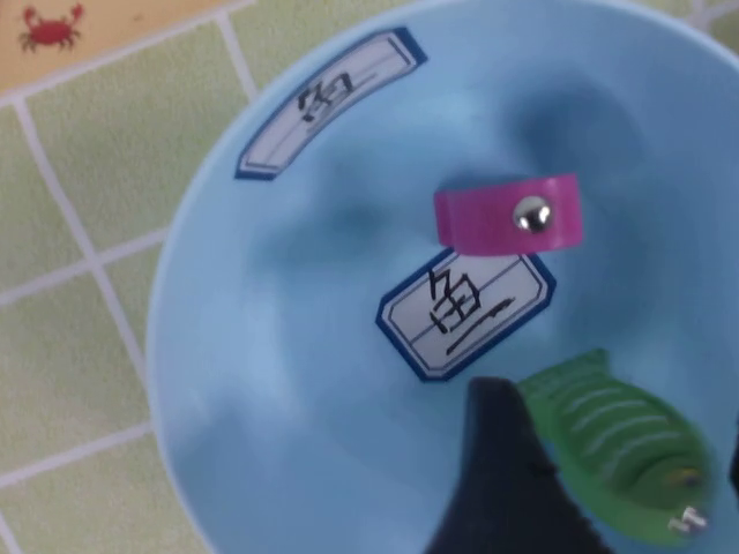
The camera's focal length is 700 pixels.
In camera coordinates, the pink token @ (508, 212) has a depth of 12.0 centimeters.
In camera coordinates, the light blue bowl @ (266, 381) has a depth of 15.5 centimeters.
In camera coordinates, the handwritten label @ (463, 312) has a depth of 16.1 centimeters.
